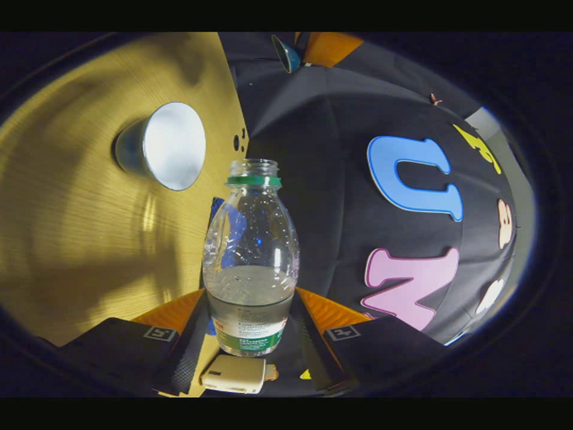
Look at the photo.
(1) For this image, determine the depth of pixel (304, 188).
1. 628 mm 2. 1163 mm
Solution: 1. 628 mm
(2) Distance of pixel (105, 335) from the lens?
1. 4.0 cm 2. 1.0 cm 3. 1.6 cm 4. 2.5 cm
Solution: 1. 4.0 cm
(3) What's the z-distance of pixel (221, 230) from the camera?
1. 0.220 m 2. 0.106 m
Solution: 2. 0.106 m
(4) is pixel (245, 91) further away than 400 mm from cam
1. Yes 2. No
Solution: 1. Yes
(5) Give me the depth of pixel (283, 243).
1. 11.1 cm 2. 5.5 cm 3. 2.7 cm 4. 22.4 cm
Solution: 1. 11.1 cm
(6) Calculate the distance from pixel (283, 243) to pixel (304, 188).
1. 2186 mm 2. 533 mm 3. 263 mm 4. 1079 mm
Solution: 2. 533 mm
